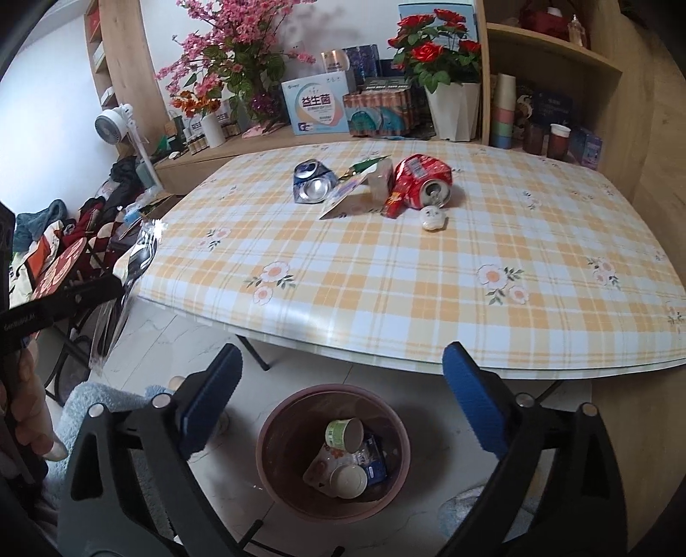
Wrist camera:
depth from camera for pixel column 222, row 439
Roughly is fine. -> It's 0.61 m away.
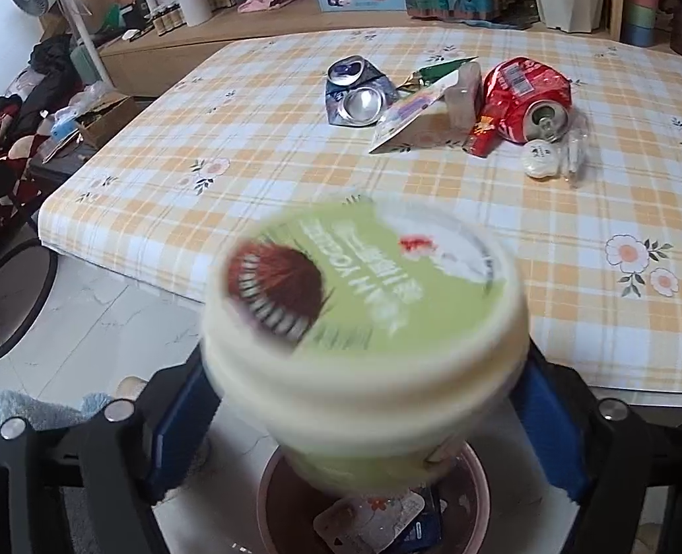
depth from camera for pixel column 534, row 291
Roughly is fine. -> It's 0.26 m away.
